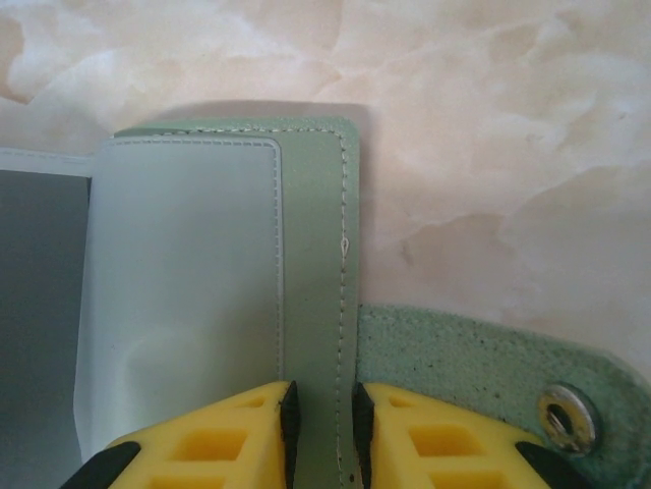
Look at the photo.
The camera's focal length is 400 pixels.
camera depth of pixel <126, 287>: 9.3 cm
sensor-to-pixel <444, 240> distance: 8.8 cm
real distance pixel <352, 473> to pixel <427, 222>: 5.9 cm
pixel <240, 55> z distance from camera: 10.0 cm
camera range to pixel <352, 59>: 9.3 cm
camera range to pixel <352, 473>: 8.9 cm
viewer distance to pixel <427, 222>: 8.9 cm
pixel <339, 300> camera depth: 8.8 cm
